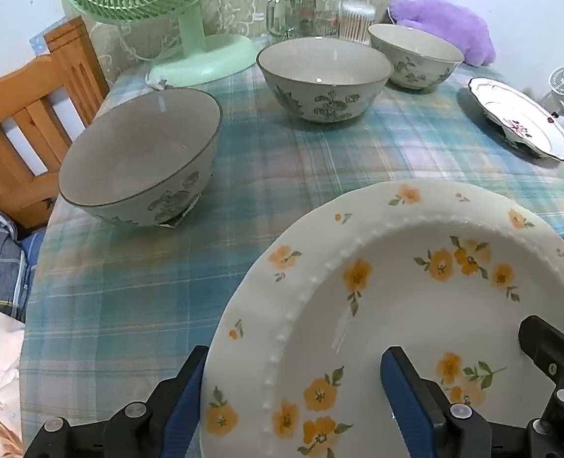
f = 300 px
Length of the straight line joining the surface at column 395, row 187 and the surface at column 362, row 68? No need to be exact. 8 inches
Give the depth of the surface at column 462, row 70 relative to the camera. No need to be exact. 16 inches
Depth to the surface at column 84, row 60, please. No need to be exact. 15 inches
What's the distance from my viewpoint to the surface at column 233, row 186? No need to be exact. 10 inches
depth from camera for the surface at column 395, row 187
No need to be exact. 5 inches
Give the depth of the surface at column 259, row 59 relative to the camera. No need to be exact. 10 inches
I want to know how far the surface at column 362, row 68 is from the camera. No need to be exact. 11 inches
